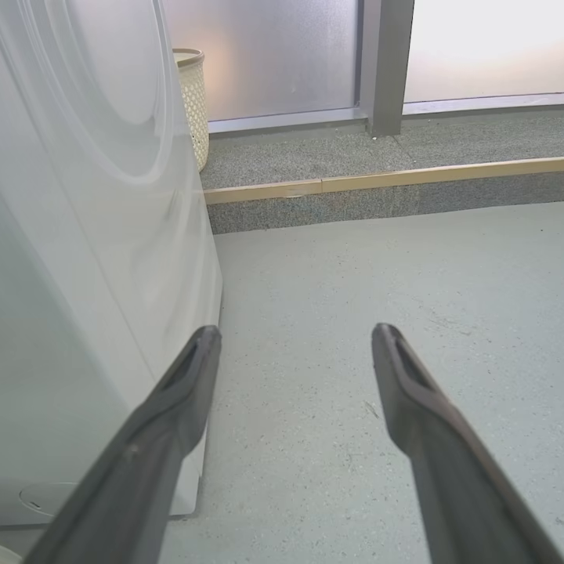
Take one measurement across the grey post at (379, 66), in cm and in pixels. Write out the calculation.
Physical size ≈ 12.3 cm
Opposite edges: (361, 65), (407, 69)
Apparent size = √((407 − 361)² + (69 − 65)²) = 46 px
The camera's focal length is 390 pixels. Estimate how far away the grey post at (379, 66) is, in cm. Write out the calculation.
Distance from the camera = focal length × physical size ÷ apparent size = 390 × 12.3 ÷ 46 = 104.3 cm
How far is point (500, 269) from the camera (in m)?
0.798
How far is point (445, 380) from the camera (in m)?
0.600
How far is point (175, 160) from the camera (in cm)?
50.3
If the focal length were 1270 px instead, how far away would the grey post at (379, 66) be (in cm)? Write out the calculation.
Distance from the camera = focal length × physical size ÷ apparent size = 1270 × 12.3 ÷ 46 = 339.6 cm
